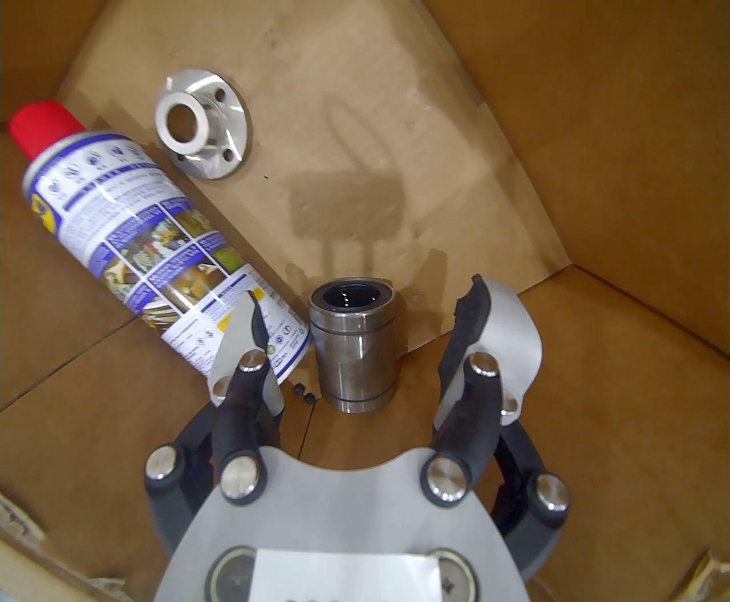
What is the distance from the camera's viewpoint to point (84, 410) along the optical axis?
114mm

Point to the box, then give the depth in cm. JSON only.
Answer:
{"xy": [598, 171], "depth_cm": 9.0}

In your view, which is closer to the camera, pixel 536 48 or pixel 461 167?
pixel 536 48

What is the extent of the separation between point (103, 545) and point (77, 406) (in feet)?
0.188

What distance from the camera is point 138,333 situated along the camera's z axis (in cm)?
15.3

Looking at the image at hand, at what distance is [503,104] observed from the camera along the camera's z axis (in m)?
0.119

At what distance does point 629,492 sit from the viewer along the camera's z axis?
0.252 feet

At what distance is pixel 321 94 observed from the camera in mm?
140

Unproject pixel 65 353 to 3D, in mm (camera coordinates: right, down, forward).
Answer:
(-134, 29, 119)

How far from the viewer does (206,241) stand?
14.4cm

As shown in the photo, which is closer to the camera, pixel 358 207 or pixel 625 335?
pixel 625 335

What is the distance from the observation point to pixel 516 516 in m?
0.061

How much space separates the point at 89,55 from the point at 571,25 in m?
0.226

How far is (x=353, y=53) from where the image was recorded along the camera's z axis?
130 millimetres

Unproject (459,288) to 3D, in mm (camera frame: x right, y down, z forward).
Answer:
(69, -1, 176)

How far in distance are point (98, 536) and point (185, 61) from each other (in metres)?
0.226

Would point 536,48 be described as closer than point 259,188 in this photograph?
Yes

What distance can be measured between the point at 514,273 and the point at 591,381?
7.5cm
